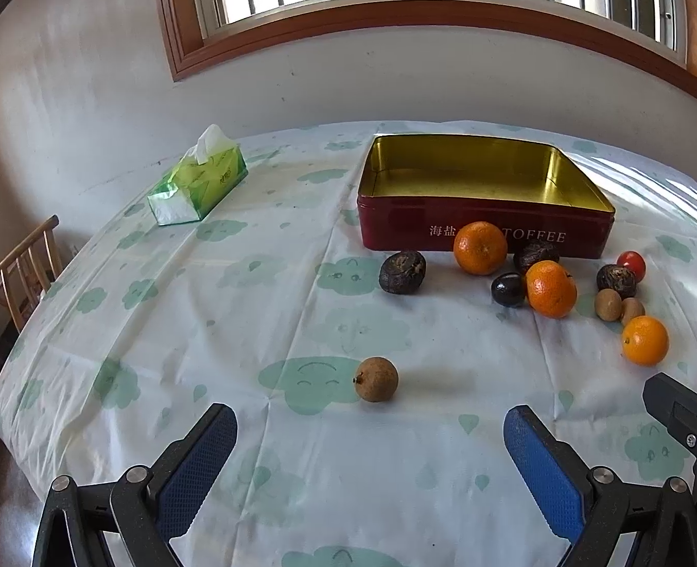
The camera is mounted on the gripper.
| estimated depth of the point at (320, 450) (mm) | 154 |
| depth to the point at (474, 96) (mm) | 597 |
| farther object (the point at (336, 267) | the point at (545, 277)) | point at (336, 267) |
| measured depth of the point at (526, 389) (mm) | 158 |
| depth reading for the point at (422, 415) (mm) | 160 |
| the point at (495, 147) range from camera (mm) | 342 |
